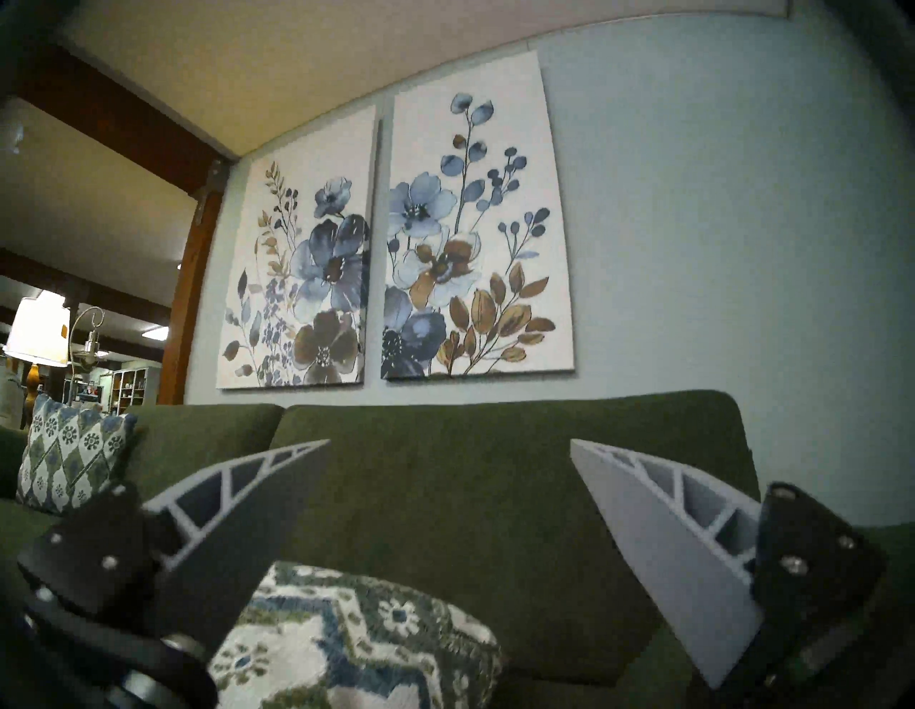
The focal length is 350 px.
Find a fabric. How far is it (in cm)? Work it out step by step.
Pixel: (468, 505)
Opposite edges: (512, 402), (522, 669)
Size in the image = √((522 − 512)² + (669 − 402)²) = 267 px
Physical size ≈ 42.6 cm
Depth = focal length × physical size / size in the image = 350 × 42.6 / 267 = 55.8 cm
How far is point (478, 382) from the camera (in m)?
1.044
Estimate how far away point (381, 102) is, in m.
1.491
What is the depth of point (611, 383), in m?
0.904
